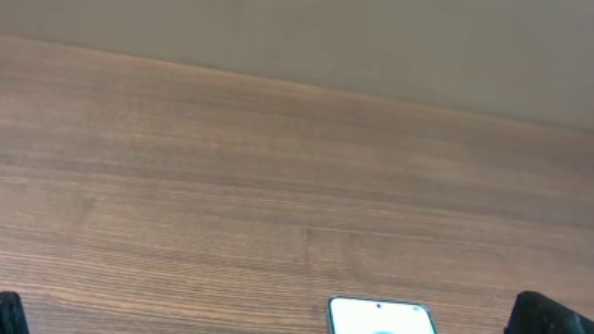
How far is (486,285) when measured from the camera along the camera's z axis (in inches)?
15.08

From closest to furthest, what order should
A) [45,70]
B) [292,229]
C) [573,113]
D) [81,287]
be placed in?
[81,287], [292,229], [45,70], [573,113]

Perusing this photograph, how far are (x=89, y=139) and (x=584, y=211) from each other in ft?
1.582

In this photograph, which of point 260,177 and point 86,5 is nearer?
point 260,177

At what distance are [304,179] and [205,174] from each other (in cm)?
8.9

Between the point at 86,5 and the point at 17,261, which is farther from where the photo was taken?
the point at 86,5

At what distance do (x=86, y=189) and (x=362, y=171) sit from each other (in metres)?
0.249

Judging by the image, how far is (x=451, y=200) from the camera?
47.2 cm

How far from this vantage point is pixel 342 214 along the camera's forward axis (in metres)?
0.418

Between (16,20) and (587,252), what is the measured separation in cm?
64.9

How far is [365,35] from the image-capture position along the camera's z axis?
23.71 inches

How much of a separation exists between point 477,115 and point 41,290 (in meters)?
0.552

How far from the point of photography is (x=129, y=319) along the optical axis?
0.288 m

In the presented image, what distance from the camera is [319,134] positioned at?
1.716ft

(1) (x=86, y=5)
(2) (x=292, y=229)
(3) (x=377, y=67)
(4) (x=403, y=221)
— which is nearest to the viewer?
(2) (x=292, y=229)

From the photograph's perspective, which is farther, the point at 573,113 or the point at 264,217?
the point at 573,113

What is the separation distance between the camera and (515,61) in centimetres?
63.4

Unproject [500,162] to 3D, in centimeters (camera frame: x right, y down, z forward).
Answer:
(22.3, -0.6, 55.8)

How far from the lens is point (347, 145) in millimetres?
516

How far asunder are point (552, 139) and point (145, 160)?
19.90 inches

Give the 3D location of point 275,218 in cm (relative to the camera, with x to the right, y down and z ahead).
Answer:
(-1.7, 4.1, 39.4)

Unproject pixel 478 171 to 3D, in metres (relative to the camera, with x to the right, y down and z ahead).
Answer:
(0.190, 0.004, 0.530)

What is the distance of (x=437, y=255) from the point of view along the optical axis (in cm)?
40.1
